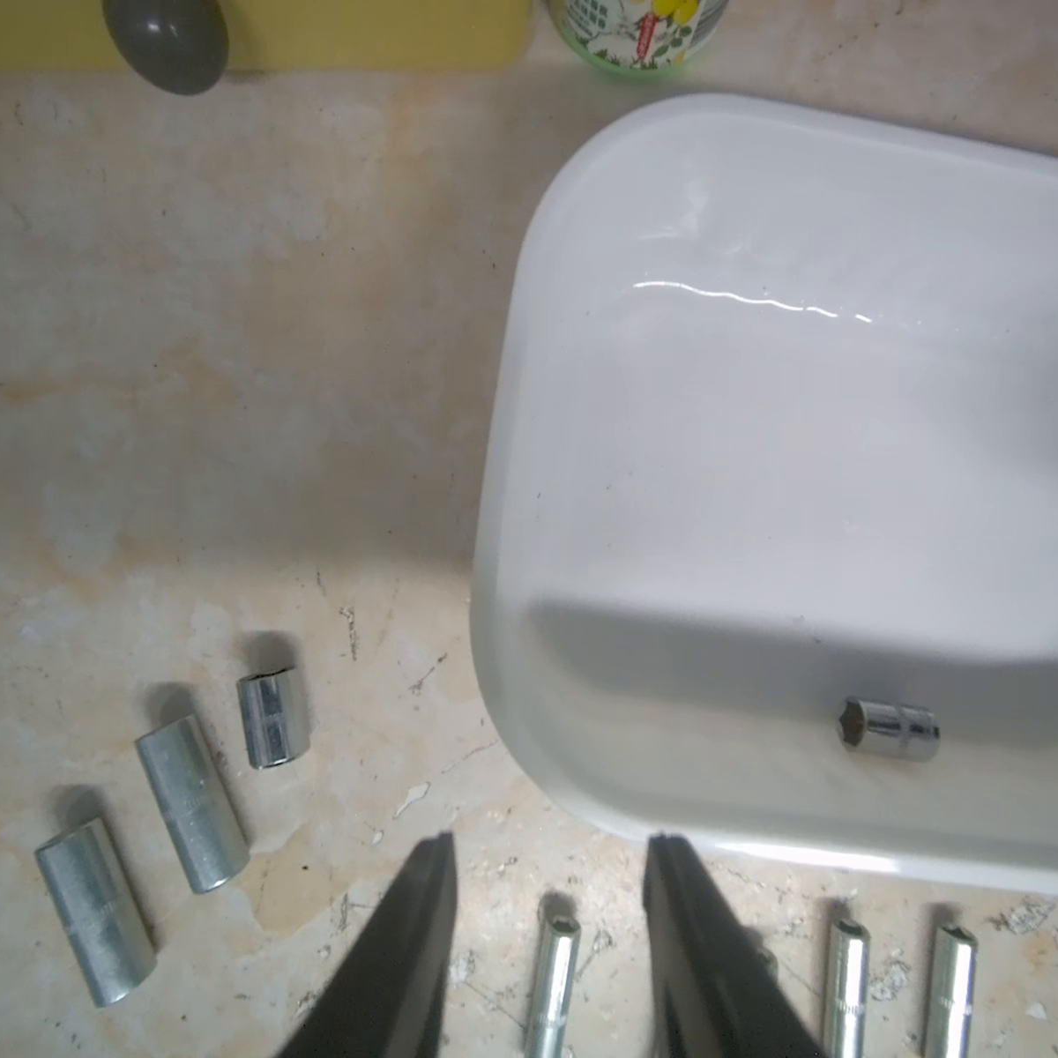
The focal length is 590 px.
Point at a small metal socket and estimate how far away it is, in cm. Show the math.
Pixel: (85, 879)
Edges: (66, 832), (130, 991)
Size in pixels = √((130 − 66)² + (991 − 832)²) = 171 px
Real size ≈ 4.8 cm
Depth = focal length × real size ÷ size in pixels = 590 × 4.8 ÷ 171 = 16.6 cm
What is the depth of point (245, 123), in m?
0.196
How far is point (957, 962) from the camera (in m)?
0.199
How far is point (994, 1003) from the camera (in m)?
0.208
